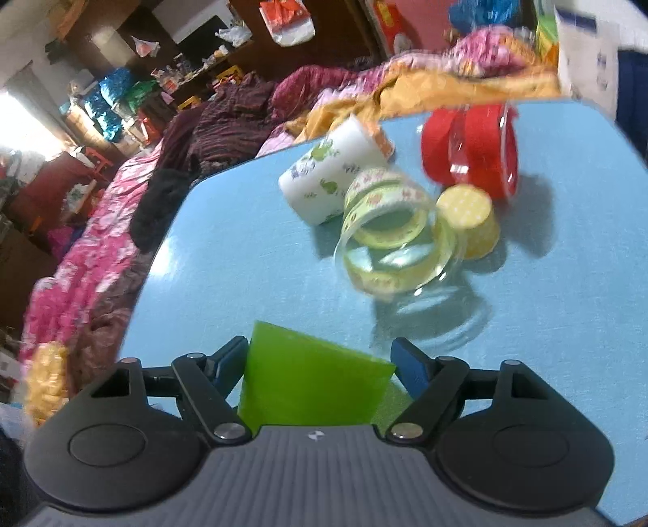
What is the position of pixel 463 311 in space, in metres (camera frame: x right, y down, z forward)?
(0.084, 0.022, 0.164)

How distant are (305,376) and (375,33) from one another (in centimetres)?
247.4

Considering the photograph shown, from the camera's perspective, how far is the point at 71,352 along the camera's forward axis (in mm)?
568

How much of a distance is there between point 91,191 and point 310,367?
2.894 metres

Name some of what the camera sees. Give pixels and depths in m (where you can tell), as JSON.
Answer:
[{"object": "red cup", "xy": [474, 150], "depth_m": 0.155}, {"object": "white paper cup", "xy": [328, 182], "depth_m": 0.208}, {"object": "yellow cup", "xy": [470, 219], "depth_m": 0.161}, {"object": "clear taped cup", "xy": [389, 239]}]

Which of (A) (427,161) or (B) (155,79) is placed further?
(B) (155,79)

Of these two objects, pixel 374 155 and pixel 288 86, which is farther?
pixel 288 86

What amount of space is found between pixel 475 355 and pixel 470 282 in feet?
0.151

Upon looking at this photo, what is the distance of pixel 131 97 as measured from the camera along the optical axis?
2040mm

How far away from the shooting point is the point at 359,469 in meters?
0.046

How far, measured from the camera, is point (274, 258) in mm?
258

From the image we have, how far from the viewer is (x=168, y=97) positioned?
2251 millimetres

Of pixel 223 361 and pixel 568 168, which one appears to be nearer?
pixel 223 361

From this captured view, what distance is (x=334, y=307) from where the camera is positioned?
20.6 cm

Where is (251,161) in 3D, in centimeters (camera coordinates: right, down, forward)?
(-9.3, -15.0, 37.8)

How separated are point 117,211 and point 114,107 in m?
1.666

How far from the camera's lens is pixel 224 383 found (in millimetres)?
103

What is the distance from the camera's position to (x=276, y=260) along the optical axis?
10.06 inches
